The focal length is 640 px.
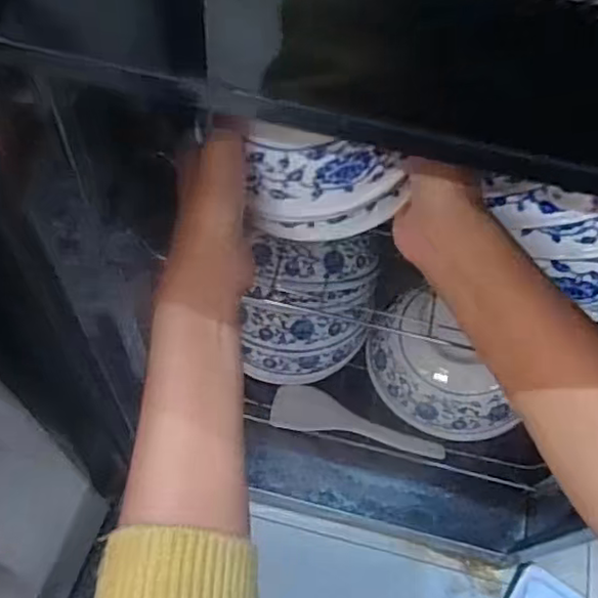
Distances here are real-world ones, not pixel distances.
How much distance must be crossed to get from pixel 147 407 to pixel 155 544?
0.221 ft

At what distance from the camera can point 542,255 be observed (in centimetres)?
44.3

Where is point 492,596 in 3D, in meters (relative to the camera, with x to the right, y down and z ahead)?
(0.218, 0.337, 0.732)

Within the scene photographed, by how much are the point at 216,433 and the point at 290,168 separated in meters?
0.161

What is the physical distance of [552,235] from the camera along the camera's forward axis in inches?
17.10

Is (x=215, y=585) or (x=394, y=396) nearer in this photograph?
(x=215, y=585)

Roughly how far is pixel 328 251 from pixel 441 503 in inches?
12.76

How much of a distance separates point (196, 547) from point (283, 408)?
367 mm

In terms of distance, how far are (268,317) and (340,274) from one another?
82 mm

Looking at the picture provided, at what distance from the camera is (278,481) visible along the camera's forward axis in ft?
2.380

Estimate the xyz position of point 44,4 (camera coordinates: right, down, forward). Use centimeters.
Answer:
(-10.0, -11.6, 25.2)

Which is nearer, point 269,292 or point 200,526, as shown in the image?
point 200,526

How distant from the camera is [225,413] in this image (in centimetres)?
32.7

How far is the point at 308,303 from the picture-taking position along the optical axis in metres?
0.632

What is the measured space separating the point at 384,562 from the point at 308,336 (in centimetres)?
31.6

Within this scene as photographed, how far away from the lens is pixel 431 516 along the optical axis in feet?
2.381

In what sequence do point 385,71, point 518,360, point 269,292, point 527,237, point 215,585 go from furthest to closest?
point 269,292 > point 527,237 > point 385,71 > point 518,360 > point 215,585

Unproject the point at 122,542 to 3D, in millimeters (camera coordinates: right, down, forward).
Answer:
(-81, 112, 291)

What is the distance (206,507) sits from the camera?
1.021 ft

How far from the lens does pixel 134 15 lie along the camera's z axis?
28.3cm

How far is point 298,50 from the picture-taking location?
387 mm

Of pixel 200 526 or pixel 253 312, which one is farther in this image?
pixel 253 312

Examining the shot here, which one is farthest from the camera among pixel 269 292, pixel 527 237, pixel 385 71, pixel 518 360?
pixel 269 292
